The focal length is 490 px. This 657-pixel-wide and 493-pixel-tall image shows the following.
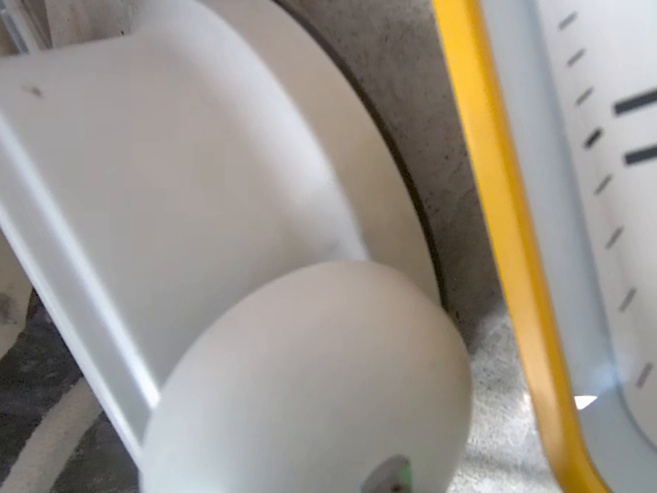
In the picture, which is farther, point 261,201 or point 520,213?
point 261,201

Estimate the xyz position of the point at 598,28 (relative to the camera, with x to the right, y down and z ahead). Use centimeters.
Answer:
(3.2, -2.5, 5.4)

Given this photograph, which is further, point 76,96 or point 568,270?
point 76,96

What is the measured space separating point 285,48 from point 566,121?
58 millimetres

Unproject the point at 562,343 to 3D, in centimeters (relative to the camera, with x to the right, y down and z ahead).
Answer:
(2.9, 1.1, 5.6)

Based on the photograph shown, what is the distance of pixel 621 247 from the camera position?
57 millimetres

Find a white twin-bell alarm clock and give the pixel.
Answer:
(182,185)

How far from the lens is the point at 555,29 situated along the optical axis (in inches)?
2.26

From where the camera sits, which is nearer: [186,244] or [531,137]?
[531,137]

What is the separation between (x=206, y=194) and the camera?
92 millimetres

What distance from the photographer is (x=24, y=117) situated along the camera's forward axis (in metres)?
0.09

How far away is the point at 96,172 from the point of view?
0.294 ft

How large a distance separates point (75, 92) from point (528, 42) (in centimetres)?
7.7

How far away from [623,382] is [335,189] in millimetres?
56

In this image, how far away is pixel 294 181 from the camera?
9.3 cm

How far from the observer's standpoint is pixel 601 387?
0.193 ft

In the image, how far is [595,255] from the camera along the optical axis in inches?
2.35

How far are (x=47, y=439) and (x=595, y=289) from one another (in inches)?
7.36
